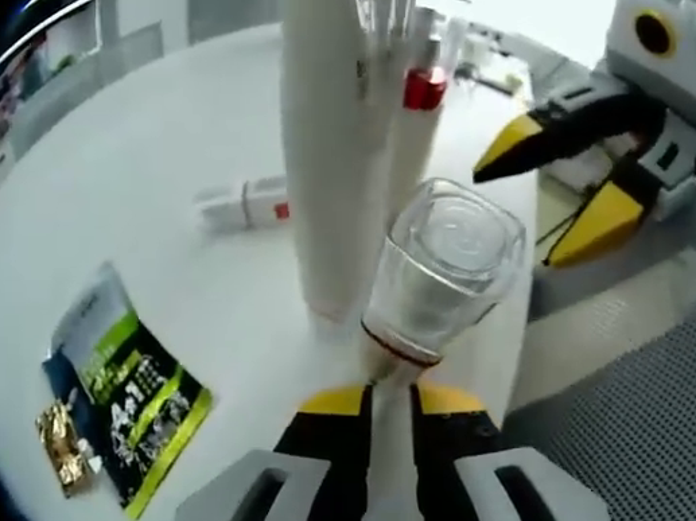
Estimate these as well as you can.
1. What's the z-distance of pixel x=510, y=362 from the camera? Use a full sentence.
Looking through the camera, pixel x=510, y=362 is about 15.6 cm away.
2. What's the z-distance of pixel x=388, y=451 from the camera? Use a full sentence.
Looking through the camera, pixel x=388, y=451 is about 12.5 cm away.
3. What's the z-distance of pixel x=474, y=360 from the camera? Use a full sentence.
Looking through the camera, pixel x=474, y=360 is about 15.7 cm away.
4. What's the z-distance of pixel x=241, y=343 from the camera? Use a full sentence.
Looking through the camera, pixel x=241, y=343 is about 15.6 cm away.
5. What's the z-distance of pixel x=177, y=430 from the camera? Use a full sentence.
Looking through the camera, pixel x=177, y=430 is about 12.0 cm away.
